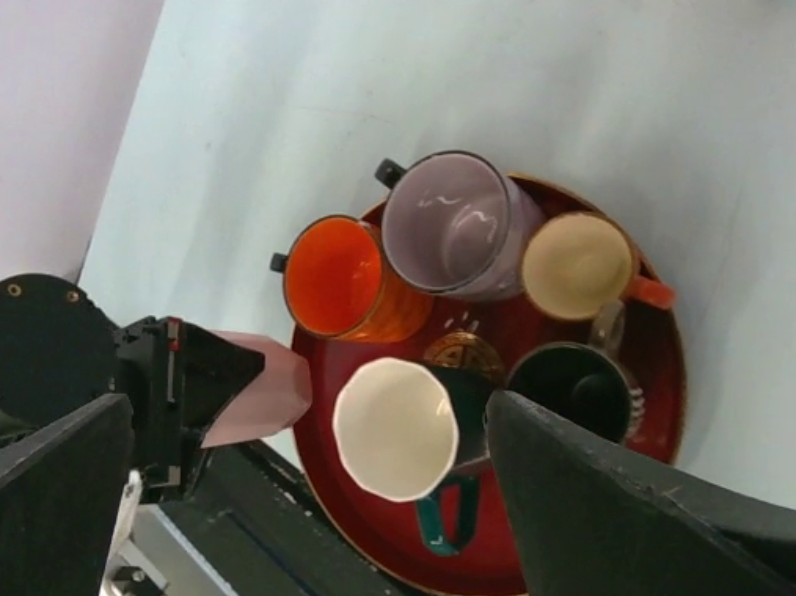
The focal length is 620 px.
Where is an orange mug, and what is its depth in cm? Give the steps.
Location: (346, 295)
Edge pixels: (303, 232), (388, 341)
Size in the image = √((388 - 303)² + (341 - 232)²) = 138 px
Actual size ≈ 10.1 cm
Distance from the camera = focal length × actual size / size in the image = 620 × 10.1 / 138 = 45.4 cm
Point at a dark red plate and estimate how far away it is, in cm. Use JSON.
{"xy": [380, 527], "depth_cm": 48.9}
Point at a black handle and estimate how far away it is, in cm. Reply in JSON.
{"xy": [388, 173], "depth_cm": 42.5}
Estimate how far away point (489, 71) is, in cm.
46.4
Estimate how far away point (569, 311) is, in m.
0.361
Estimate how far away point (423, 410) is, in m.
0.359
